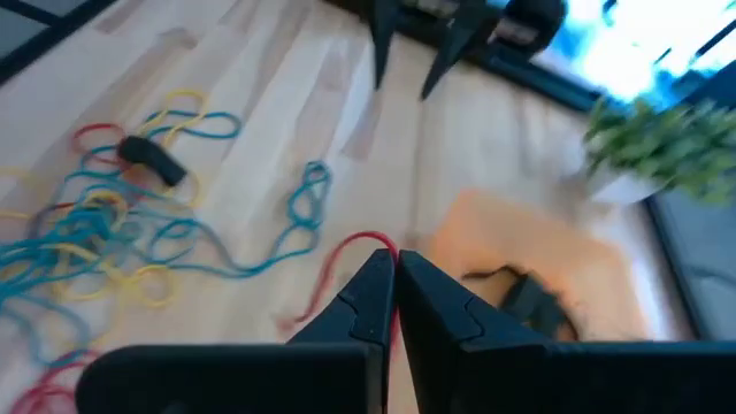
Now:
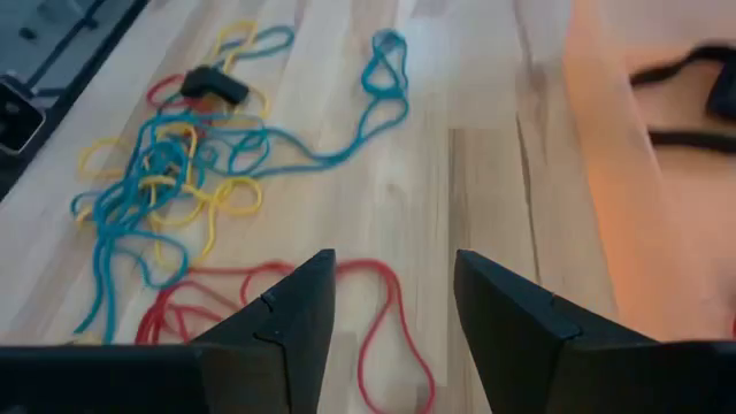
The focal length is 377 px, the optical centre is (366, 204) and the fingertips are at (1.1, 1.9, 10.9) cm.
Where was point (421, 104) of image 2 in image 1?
[328, 242]
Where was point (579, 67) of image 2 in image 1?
[443, 246]
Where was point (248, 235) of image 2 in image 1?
[153, 327]
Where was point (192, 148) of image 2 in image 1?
[118, 223]
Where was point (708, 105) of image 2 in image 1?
[502, 306]
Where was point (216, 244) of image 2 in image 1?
[118, 328]
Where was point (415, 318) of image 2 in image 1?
out of view
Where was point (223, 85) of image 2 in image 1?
[162, 164]
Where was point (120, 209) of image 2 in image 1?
[23, 267]
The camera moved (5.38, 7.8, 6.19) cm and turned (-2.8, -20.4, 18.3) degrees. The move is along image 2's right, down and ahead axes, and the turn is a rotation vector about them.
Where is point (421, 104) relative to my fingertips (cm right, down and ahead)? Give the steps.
In image 1: (328, 242)
Lens distortion: small
With the camera's turn undone = (328, 242) rotated by (2.8, 20.4, -18.3) degrees = (474, 213)
Disparity in y = 213 - 104 = 109 px
Pixels from centre = 213 - 204 = 9 px
Depth = (focal length × move down - pixels from centre × move ahead) / disparity = (377 × 7.8 - 9 × 6.19) / 109 = (2940.6 - 55.71) / 109 = 2884.89 / 109 = 26.5 cm
Right of the camera = (x - centre x) × depth / focal length = (421 - 366) × 26.5 / 377 = 3.9 cm
Down from the camera = (y - centre y) × depth / focal length = (104 - 204) × 26.5 / 377 = -7.0 cm
Offset = (right, down, depth) - fingertips = (3.9, -7.0, 26.5) - (1.1, 1.9, 10.9) = (2.8, -8.9, 15.6) cm
Would closing now pinch that exact spot? no
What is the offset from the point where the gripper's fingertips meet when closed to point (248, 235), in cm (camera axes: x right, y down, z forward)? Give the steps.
In image 1: (153, 327)
Lens distortion: small
With the camera's turn undone = (153, 327) rotated by (2.8, 20.4, -18.3) degrees = (345, 329)
Disparity in x = 345 - 248 = 97 px
Pixels from centre = 345 - 366 = -21 px
Depth = (focal length × move right - pixels from centre × move ahead) / disparity = (377 × 5.38 - (-21) × 6.19) / 97 = (2028.26 - (-129.99)) / 97 = 2158.25 / 97 = 22.2 cm
Right of the camera = (x - centre x) × depth / focal length = (248 - 366) × 22.2 / 377 = -6.9 cm
Down from the camera = (y - centre y) × depth / focal length = (235 - 204) × 22.2 / 377 = 1.8 cm
Offset = (right, down, depth) - fingertips = (-6.9, 1.8, 22.2) - (1.1, 1.9, 10.9) = (-8.0, -0.1, 11.3) cm
Would closing now pinch that exact spot? no
